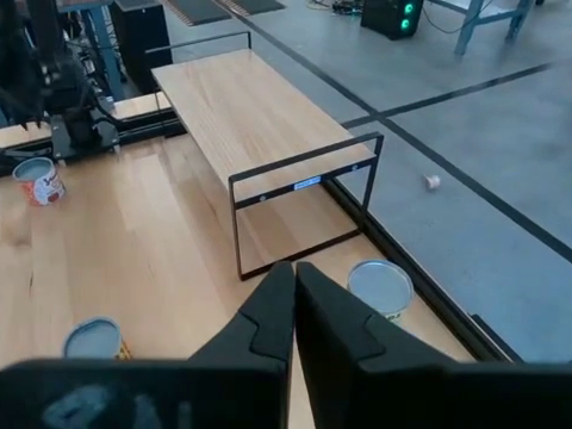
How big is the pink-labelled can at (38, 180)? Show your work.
Actual span: about 8.1 cm
Opposite edges: (28, 160), (50, 203)
Apparent span = sqrt((50 - 28)^2 + (203 - 160)^2) = 48 px
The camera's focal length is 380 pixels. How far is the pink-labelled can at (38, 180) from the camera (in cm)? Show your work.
Depth = focal length * actual span / apparent span = 380 * 8.1 / 48 = 64.1 cm
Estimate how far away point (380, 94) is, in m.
2.683
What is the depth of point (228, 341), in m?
0.061
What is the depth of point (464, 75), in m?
2.843
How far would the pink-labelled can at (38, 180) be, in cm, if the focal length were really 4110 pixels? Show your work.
Depth = focal length * actual span / apparent span = 4110 * 8.1 / 48 = 693.6 cm
